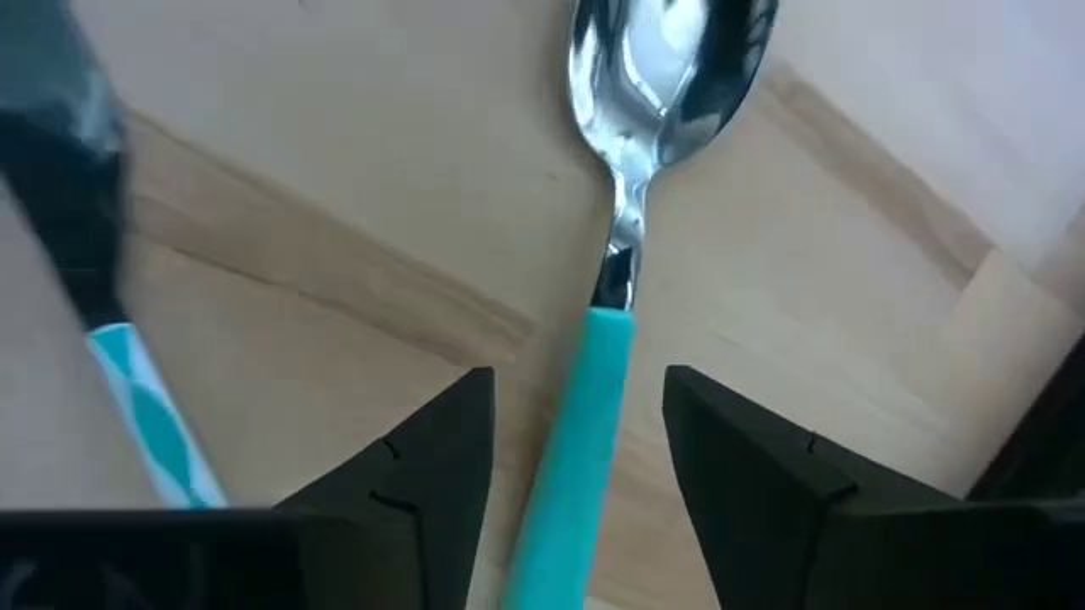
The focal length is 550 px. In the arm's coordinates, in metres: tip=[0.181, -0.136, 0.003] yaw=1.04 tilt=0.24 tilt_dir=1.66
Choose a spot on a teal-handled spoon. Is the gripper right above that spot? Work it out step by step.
Teal-handled spoon: at (597, 382)
Going straight down, the gripper lands at: (583, 384)
Gap right in the image ≈ 0.003 m
Gap up in the image ≈ 0.001 m
Image right, in the arm's axes = (cos(yaw), sin(yaw)) = (cos(1.04), sin(1.04)) = (0.506, 0.862)
Image up, in the arm's axes = (-sin(yaw), cos(yaw)) = (-0.862, 0.506)
Move = gap right * image right + gap up * image up = 0.003 * (0.506, 0.862) + 0.001 * (-0.862, 0.506) = (0.001, 0.003) m
New position = tip + move = (0.181, -0.136) + (0.001, 0.003) = (0.182, -0.133) m
Length of the move = sqrt(0.001^2 + 0.003^2) = 0.003 m
Lined up (within 0.02 m)? 0.003 < 0.02, so yes
